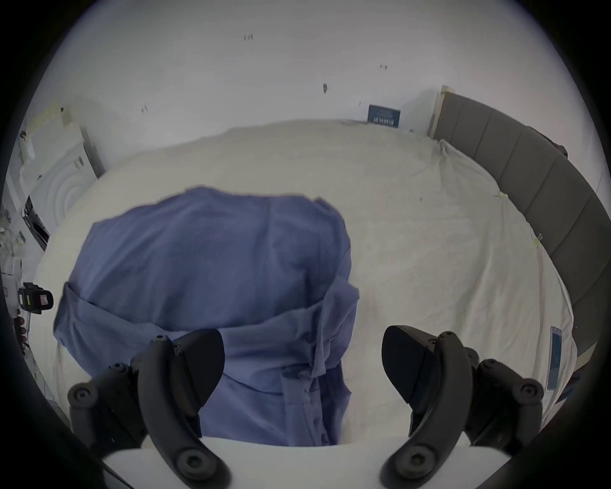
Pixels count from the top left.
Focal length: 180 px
more remote of the spot at pixel (420, 196) and the spot at pixel (182, 321): spot at pixel (420, 196)
front-most of the spot at pixel (239, 116), the spot at pixel (457, 298): spot at pixel (457, 298)
depth at the spot at pixel (387, 354) (centimetres): 8.9
distance from the spot at pixel (204, 280) to the spot at pixel (239, 116) (centimetres): 85.7
